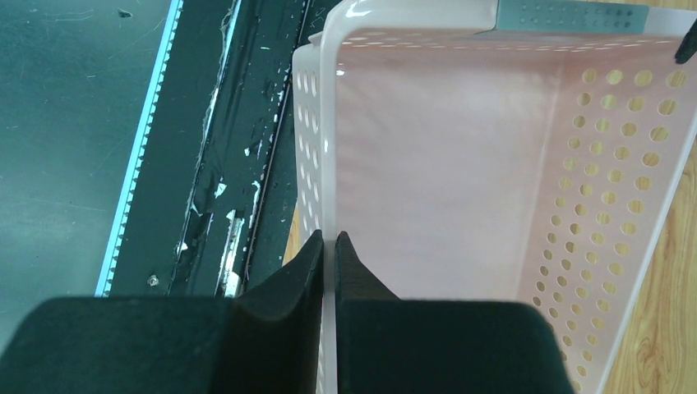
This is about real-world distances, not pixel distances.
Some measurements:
pixel <663, 200> to pixel <329, 61> dist	214mm
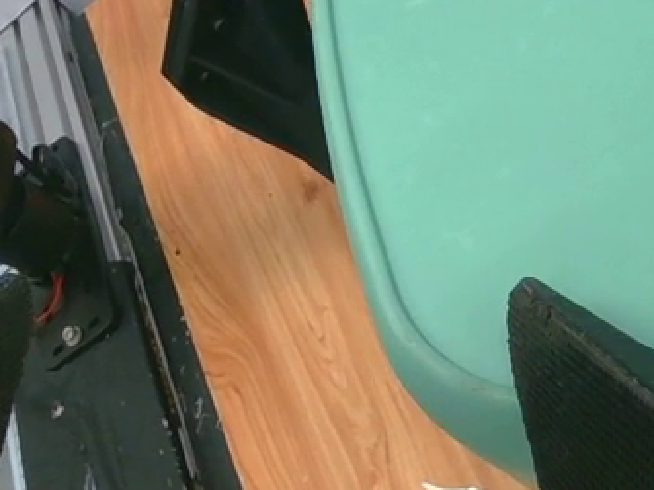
pixel <106, 108> to pixel <551, 461> dist	619mm
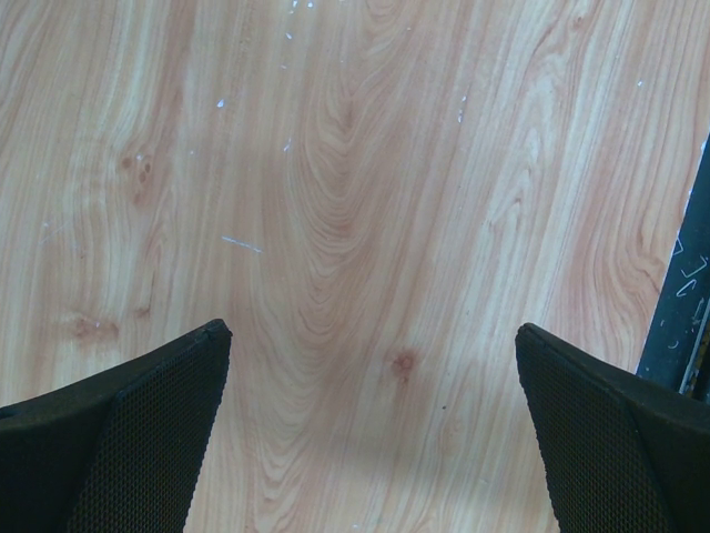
pixel <707, 42> to pixel <530, 308> dist	149mm
